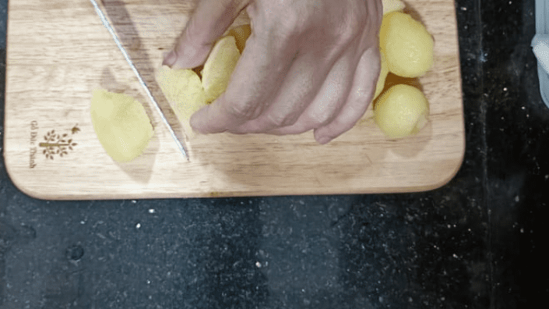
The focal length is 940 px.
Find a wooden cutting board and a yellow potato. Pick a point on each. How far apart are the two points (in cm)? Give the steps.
Wooden cutting board: pixel (147, 26), depth ~ 59.0 cm
Yellow potato: pixel (120, 124), depth ~ 56.5 cm
Difference in the image plane ~ 6.3 cm
Depth difference = 59.0 - 56.5 = 2.5 cm
Distance = sqrt(difference in the image plane**2 + depth difference**2) = sqrt(6.3**2 + 2.5**2) = 6.8 cm
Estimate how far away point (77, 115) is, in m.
0.58
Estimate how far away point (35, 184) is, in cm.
58.0
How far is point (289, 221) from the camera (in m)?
0.61
